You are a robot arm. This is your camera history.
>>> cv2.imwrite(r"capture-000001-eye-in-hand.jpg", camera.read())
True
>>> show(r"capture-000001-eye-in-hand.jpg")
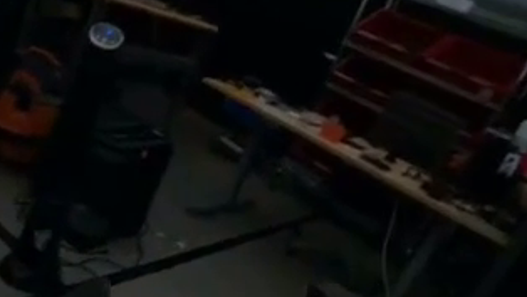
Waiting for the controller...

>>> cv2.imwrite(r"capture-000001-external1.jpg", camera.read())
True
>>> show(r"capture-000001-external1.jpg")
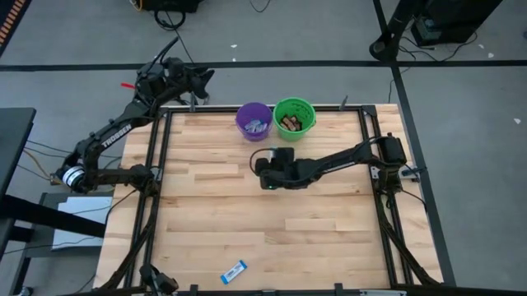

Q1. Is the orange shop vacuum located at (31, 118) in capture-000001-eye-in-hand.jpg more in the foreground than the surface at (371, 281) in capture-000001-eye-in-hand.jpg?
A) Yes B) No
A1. A

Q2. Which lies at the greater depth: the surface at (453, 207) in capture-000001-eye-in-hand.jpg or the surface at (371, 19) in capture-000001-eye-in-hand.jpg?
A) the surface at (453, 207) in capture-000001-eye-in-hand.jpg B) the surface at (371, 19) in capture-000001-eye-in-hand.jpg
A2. B

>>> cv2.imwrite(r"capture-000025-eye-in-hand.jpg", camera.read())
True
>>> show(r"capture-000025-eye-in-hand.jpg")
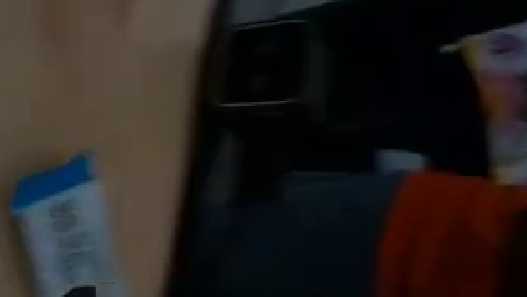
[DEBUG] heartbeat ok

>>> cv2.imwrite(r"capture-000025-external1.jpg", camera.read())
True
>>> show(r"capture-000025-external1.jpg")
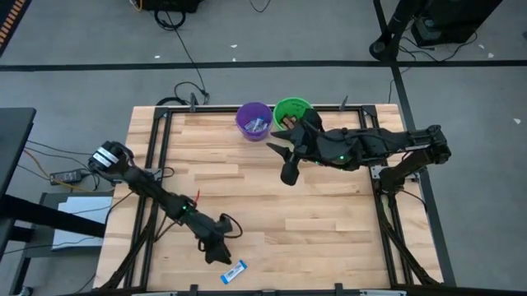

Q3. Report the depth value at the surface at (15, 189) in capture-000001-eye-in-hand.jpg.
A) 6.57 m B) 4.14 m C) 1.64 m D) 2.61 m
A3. D

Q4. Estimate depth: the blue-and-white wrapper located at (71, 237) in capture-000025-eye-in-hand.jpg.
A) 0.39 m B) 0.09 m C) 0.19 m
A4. C

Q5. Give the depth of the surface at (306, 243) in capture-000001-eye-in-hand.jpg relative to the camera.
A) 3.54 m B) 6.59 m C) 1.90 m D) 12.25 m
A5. A

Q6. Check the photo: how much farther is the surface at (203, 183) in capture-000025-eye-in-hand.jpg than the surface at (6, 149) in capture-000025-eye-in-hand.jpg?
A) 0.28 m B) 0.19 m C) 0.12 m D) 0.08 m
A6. C

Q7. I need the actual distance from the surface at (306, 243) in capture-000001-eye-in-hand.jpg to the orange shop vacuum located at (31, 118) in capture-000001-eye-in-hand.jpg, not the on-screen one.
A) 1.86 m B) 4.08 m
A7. A

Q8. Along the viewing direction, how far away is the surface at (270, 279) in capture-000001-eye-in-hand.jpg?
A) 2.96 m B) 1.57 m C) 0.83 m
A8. A

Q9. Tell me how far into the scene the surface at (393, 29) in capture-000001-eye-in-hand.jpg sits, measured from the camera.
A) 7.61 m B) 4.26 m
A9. B

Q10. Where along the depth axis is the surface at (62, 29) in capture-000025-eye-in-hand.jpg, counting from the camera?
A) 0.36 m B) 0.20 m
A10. B

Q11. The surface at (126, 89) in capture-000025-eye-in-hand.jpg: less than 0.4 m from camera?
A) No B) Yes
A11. B

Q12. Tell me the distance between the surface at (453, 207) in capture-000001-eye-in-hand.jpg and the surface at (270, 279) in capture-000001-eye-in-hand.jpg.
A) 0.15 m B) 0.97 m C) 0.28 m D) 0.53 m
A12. B

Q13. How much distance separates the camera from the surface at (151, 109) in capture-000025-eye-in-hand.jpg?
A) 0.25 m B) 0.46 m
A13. A

